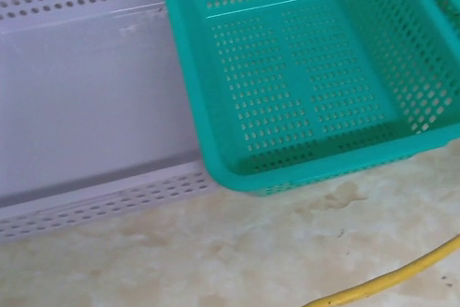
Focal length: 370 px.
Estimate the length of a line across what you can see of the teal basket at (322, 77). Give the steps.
Real size ≈ 25.8 cm
Opposite edges: (188, 91), (450, 29)
Apparent size = sqrt((450 - 188)^2 + (91 - 29)^2) = 269 px
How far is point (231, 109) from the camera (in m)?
0.439
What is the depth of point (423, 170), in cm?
41.4
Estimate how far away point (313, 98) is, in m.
0.448
